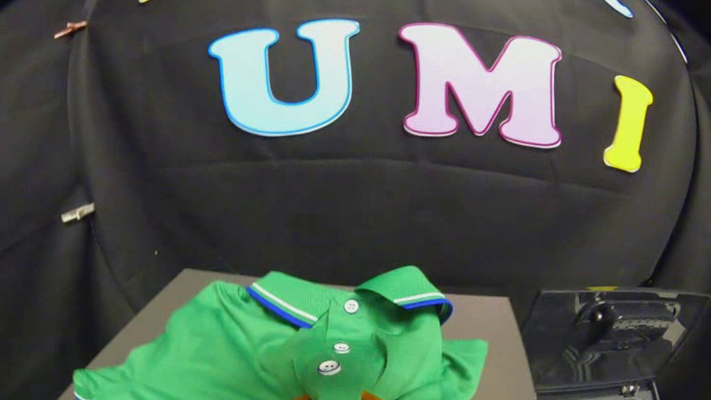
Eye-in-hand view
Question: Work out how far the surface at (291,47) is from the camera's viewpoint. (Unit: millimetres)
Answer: 598 mm

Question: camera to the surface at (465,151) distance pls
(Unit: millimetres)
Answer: 668 mm

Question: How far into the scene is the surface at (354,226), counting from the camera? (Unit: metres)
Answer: 0.742 m

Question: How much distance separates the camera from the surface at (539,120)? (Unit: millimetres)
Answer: 623 mm

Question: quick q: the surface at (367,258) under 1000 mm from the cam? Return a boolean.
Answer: true

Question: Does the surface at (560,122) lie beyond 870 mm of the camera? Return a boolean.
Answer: false

